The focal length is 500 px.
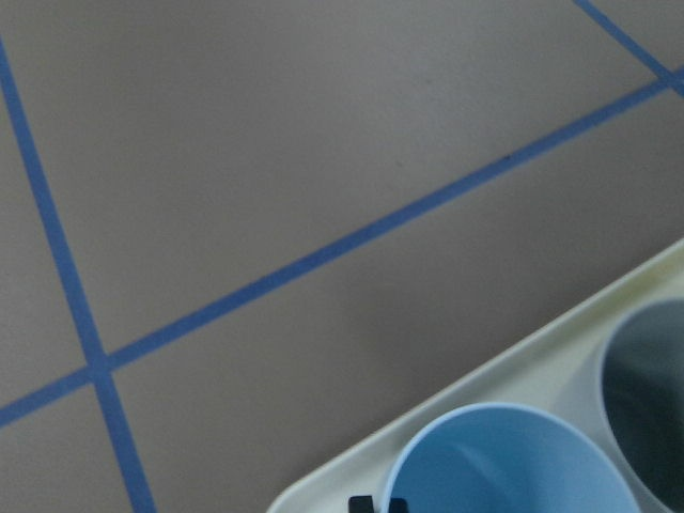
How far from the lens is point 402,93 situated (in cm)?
33.6

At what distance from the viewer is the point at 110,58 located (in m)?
0.36

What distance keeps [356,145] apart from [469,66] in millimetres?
104

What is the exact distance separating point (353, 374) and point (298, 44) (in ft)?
0.80

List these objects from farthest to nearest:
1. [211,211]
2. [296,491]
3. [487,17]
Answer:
[487,17], [211,211], [296,491]

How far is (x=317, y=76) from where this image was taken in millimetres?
346

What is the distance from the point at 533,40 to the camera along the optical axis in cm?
35.4

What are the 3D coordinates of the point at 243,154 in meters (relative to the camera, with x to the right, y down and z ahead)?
(-0.064, -0.067, 0.318)

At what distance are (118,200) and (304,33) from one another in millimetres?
180

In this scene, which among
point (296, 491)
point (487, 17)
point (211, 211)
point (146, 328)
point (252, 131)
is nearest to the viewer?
point (296, 491)

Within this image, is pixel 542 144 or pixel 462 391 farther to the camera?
pixel 542 144

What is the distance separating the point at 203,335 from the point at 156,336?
25 mm

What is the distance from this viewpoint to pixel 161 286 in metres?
0.28

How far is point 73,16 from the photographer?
383mm

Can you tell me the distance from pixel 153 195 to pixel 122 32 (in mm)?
154

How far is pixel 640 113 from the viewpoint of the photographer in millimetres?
322

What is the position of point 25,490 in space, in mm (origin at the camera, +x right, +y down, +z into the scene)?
(-151, 110, 235)

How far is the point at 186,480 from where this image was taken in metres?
0.23

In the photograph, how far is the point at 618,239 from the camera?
0.924 feet

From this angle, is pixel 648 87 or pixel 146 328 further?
pixel 648 87

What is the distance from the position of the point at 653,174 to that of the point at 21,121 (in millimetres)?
411

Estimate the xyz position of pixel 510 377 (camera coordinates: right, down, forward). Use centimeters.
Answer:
(8.4, 5.9, 24.8)

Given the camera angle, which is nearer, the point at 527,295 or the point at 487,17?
the point at 527,295
